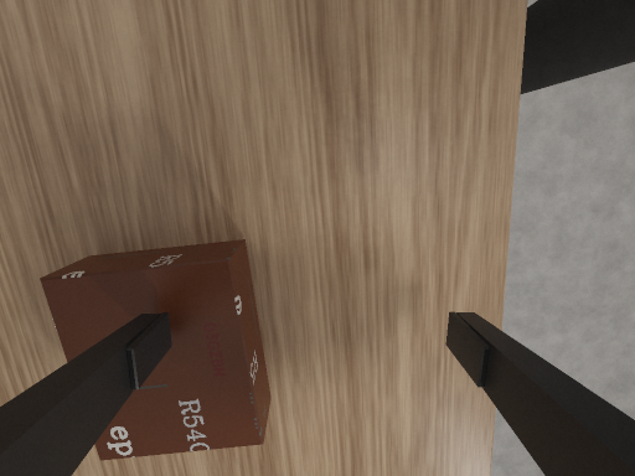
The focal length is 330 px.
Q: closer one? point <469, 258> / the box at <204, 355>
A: Going with the box at <204, 355>.
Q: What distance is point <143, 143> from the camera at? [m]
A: Estimated at 0.13 m.
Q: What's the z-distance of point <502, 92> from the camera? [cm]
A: Roughly 13 cm.
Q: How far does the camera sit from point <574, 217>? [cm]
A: It's roughly 107 cm from the lens.
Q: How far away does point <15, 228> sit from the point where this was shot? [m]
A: Maybe 0.14 m.
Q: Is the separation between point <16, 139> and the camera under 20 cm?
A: yes
